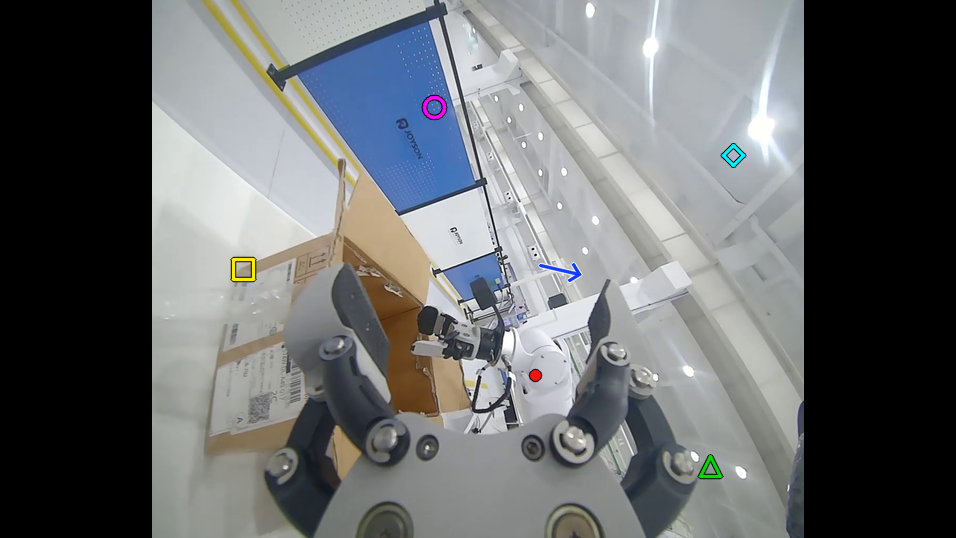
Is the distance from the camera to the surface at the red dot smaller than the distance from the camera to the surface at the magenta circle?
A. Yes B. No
A
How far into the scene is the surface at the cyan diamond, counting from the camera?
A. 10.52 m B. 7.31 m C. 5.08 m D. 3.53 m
D
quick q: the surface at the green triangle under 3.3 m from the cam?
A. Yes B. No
B
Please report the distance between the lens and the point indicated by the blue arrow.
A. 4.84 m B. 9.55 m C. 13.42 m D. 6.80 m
D
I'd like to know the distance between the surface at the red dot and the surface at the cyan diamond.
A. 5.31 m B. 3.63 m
A
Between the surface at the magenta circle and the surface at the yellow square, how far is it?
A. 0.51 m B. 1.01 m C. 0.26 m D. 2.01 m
D
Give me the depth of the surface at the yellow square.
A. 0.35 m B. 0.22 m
A
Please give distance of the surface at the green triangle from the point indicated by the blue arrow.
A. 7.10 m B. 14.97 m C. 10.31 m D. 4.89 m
D
